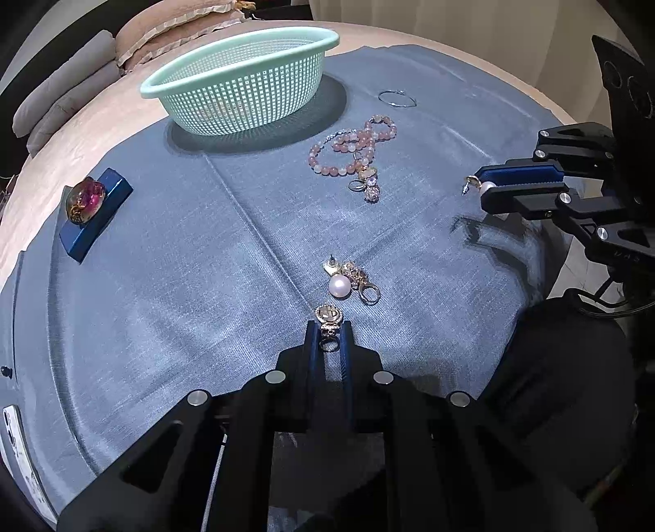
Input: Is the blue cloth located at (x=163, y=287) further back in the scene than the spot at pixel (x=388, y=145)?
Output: No.
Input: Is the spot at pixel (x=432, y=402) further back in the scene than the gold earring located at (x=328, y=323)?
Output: No.
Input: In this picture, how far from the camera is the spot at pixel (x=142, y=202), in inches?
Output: 6.7 inches.
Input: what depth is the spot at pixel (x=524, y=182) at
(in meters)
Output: 0.107 meters.
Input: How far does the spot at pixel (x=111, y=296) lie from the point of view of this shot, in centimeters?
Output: 13.0 centimeters.
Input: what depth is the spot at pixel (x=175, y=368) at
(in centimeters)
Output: 11.1 centimeters.
